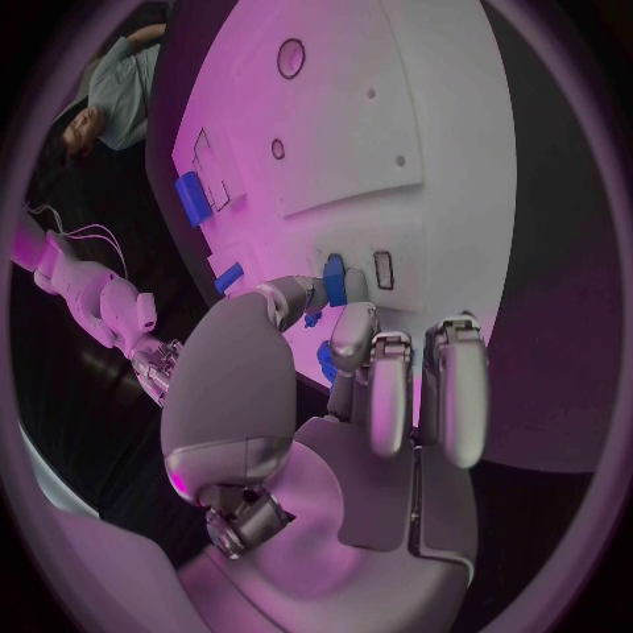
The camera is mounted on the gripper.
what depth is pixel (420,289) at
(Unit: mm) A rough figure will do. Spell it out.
One hundred two millimetres.
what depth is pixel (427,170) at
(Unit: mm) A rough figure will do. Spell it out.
Seventy millimetres.
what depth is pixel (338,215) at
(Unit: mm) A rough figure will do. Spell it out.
One hundred fifteen millimetres.
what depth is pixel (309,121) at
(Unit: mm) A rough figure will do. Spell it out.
Eighty-two millimetres.
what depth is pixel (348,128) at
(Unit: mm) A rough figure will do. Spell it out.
Seventy-five millimetres.
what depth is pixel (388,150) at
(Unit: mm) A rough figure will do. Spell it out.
Seventy-one millimetres.
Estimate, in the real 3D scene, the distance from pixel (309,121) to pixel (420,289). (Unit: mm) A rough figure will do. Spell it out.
One hundred seven millimetres.
